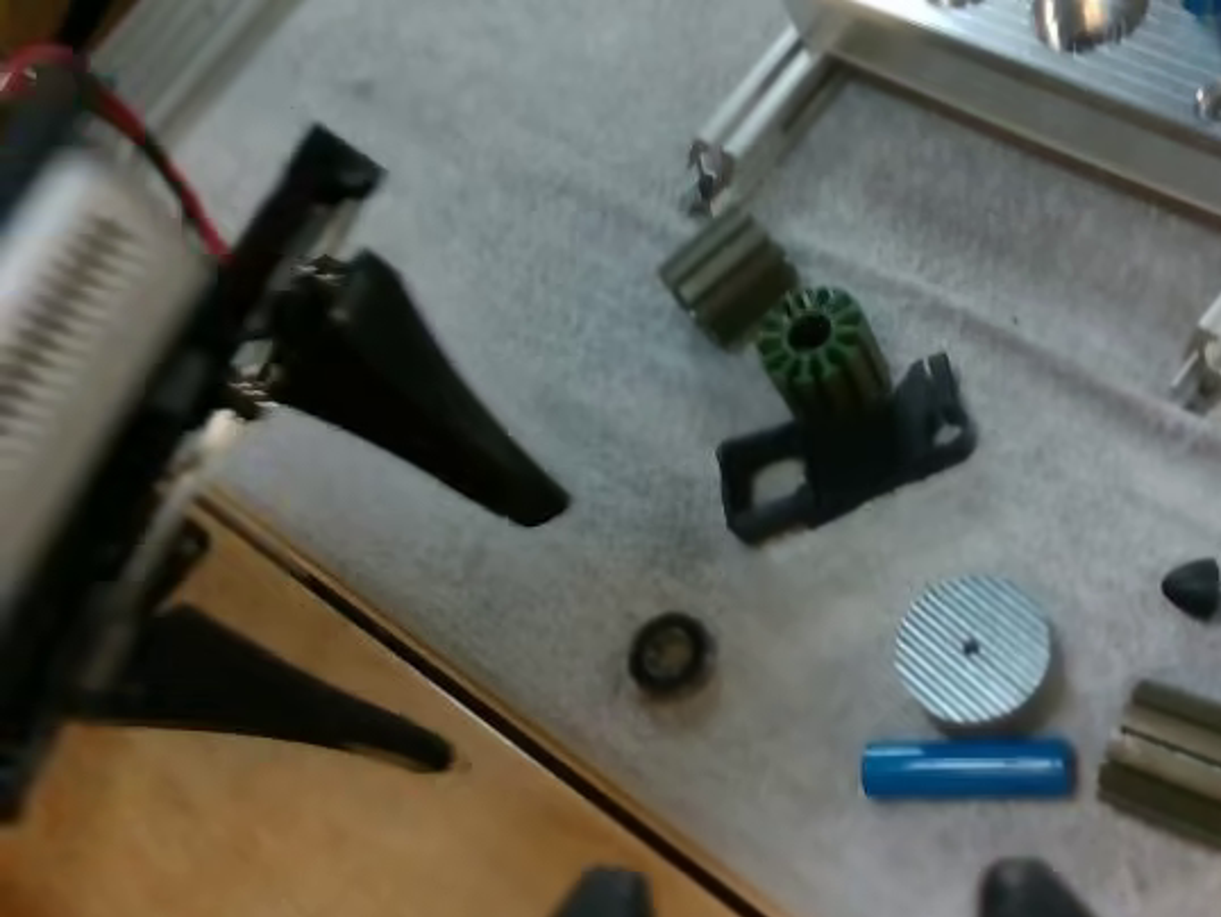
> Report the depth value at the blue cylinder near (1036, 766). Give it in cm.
The depth is 42.0cm.
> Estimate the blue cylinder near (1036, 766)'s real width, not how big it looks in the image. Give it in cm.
1.7cm or so.
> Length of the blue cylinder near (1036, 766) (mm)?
Around 65mm long.
